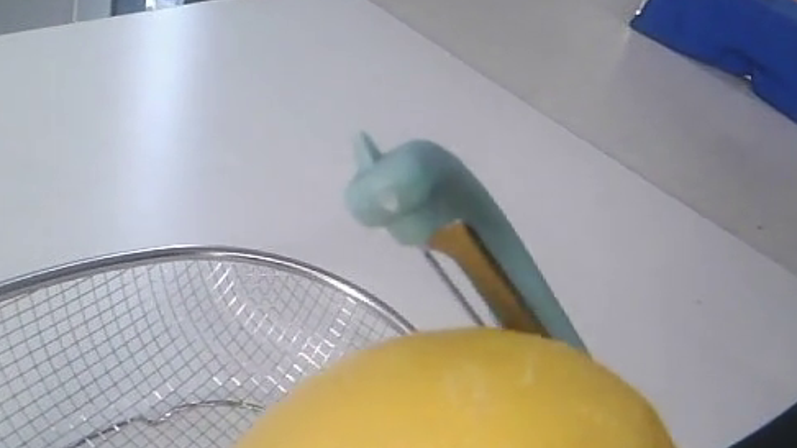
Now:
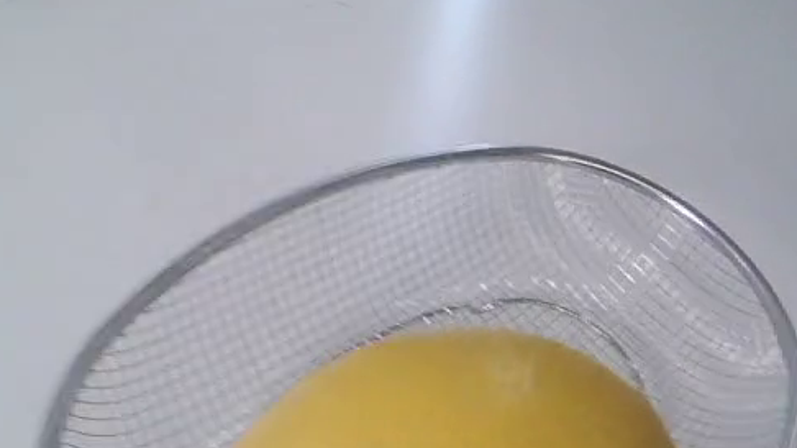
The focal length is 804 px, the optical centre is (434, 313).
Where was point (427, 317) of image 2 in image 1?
[91, 439]
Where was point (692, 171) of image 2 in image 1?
[375, 254]
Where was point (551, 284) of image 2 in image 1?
[235, 382]
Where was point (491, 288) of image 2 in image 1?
[166, 395]
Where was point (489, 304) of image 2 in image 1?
[165, 412]
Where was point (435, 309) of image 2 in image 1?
[101, 428]
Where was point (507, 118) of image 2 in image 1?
[184, 215]
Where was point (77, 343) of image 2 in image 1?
out of view
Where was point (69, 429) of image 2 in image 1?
out of view
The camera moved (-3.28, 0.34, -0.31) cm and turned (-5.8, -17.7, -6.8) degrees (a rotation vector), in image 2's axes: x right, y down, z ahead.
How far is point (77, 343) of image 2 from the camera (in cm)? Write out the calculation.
In image 1: out of view, so can't triangulate
Depth ≈ 36.3 cm
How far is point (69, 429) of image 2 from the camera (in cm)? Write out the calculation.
In image 1: out of view, so can't triangulate
Depth ≈ 26.8 cm
